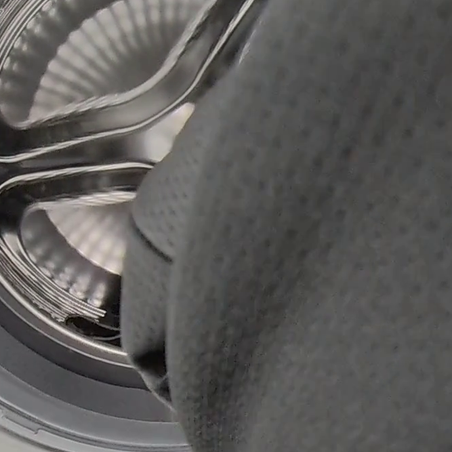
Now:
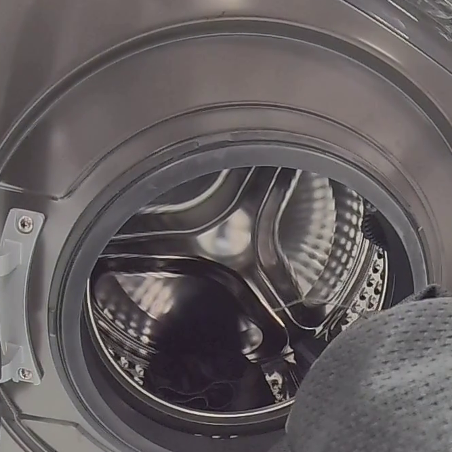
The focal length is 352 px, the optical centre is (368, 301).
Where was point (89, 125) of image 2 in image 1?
out of view
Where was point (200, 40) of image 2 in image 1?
out of view
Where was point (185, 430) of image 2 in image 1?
[106, 379]
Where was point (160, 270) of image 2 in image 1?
[104, 192]
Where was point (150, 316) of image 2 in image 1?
[92, 261]
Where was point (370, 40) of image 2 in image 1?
out of view
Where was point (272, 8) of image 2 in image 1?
out of view
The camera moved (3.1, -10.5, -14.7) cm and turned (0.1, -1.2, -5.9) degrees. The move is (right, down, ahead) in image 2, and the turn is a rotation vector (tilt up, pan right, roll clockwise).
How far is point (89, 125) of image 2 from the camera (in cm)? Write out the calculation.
Match in image 1: out of view, so can't triangulate
Depth ≈ 15.6 cm
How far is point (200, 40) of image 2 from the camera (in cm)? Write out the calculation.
Match in image 1: out of view, so can't triangulate
Depth ≈ 16.2 cm
